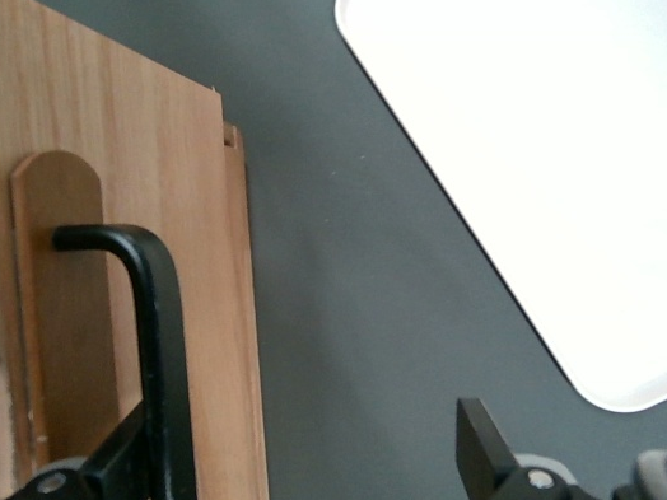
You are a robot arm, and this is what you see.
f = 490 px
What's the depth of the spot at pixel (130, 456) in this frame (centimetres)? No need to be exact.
Depth: 12 cm.
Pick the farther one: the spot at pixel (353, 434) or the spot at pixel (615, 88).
The spot at pixel (353, 434) is deeper.
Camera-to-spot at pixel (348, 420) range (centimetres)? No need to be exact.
About 41 cm from the camera.
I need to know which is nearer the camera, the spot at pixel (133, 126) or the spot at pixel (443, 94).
The closer one is the spot at pixel (133, 126).
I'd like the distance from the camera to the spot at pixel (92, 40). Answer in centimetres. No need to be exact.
18 cm, roughly.
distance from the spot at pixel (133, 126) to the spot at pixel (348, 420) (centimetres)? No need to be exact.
They're about 30 cm apart.
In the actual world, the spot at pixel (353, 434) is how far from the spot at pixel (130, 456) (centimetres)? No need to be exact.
Just about 32 cm.
